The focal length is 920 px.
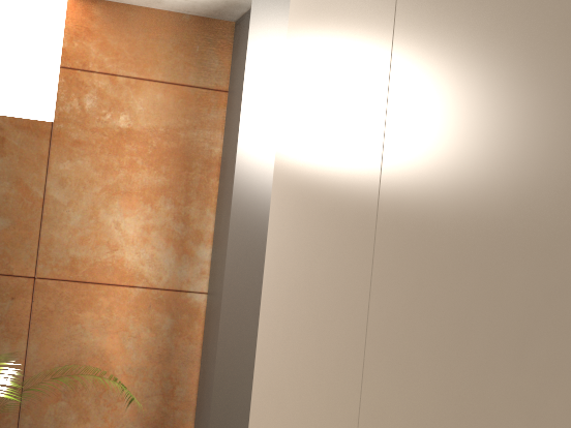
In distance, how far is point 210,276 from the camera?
431 cm

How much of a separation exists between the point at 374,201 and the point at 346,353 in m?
0.35

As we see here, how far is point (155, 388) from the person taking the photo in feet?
14.0

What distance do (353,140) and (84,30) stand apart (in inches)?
93.5

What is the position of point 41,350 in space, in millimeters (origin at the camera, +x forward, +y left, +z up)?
(4095, 1101, -620)

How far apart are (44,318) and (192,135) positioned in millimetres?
1092

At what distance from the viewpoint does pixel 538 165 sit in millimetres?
1447

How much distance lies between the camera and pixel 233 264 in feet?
11.4

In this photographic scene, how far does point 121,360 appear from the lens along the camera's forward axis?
4207mm

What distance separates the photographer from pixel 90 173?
4.18m

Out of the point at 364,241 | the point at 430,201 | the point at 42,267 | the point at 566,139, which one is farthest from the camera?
the point at 42,267

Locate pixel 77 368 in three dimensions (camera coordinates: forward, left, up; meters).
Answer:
(4.14, 0.95, -0.71)

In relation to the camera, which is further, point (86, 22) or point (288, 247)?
point (86, 22)

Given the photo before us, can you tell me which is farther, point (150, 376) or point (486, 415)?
point (150, 376)

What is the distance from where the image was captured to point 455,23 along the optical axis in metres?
1.76

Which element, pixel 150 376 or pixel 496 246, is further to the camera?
pixel 150 376

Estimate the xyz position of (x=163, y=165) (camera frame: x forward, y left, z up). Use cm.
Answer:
(429, 57, 23)

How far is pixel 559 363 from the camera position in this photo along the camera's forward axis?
4.41 feet

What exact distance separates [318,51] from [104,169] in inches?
76.6

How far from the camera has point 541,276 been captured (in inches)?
55.4

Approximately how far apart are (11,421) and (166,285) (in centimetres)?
92

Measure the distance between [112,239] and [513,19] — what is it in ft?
9.60

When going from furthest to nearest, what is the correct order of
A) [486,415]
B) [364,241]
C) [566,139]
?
1. [364,241]
2. [486,415]
3. [566,139]
